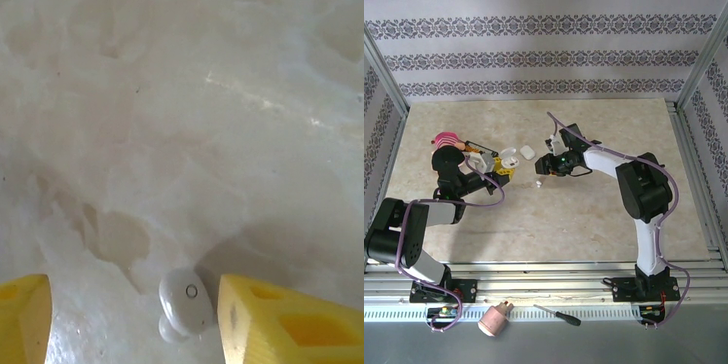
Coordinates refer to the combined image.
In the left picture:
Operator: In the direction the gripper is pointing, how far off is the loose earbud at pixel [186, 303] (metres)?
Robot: Approx. 0.020 m.
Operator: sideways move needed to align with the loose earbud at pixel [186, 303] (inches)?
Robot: Estimate: 0.7 in right.
